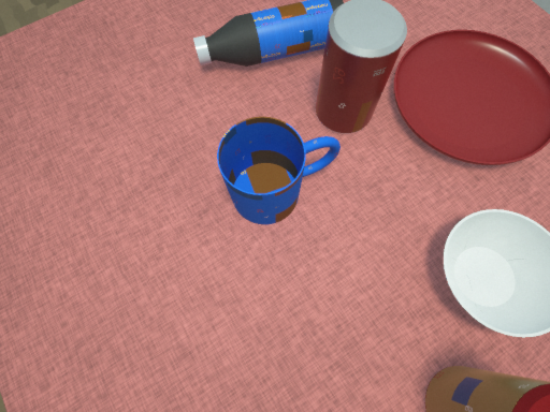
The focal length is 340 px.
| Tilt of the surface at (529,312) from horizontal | 55° |
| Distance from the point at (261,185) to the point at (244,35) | 16.7 centimeters |
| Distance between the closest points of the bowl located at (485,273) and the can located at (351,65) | 14.0 centimeters |
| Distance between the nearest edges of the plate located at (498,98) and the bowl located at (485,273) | 6.1 centimeters |
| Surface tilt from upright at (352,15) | 90° |
